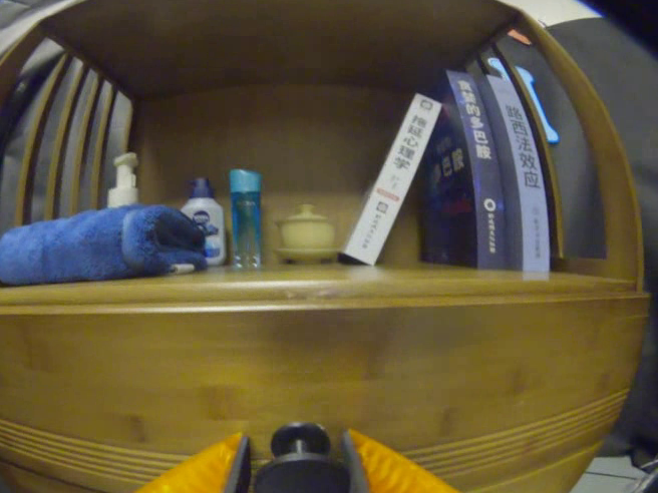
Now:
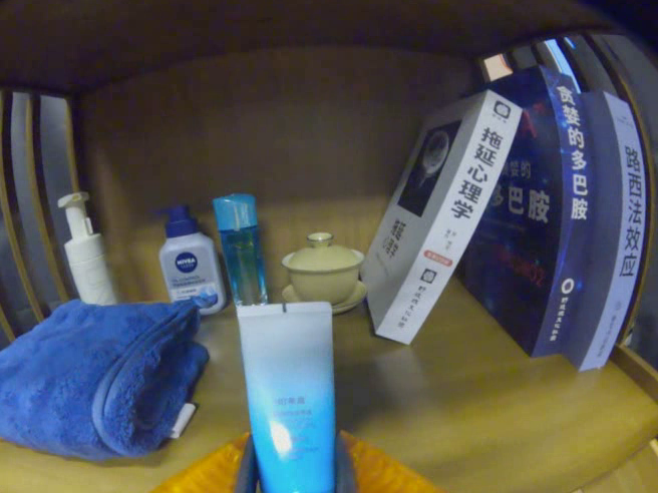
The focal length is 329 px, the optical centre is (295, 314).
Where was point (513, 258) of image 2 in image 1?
[451, 206]
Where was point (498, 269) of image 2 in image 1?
[443, 220]
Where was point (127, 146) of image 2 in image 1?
[171, 145]
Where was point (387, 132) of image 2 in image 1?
[361, 144]
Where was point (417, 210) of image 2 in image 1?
[375, 178]
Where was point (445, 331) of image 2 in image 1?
[408, 266]
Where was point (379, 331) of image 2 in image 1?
[346, 250]
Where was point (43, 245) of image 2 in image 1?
[96, 199]
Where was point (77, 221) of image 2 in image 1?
[124, 176]
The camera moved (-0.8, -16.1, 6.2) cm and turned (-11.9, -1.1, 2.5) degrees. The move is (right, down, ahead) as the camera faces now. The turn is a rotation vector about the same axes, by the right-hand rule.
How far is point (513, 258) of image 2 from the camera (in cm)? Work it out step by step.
Match in image 1: (451, 206)
Lens distortion: too large to triangulate
Depth by eye ≈ 23.1 cm
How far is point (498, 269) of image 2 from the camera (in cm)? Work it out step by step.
Match in image 1: (443, 220)
Lens distortion: too large to triangulate
Depth by eye ≈ 26.2 cm
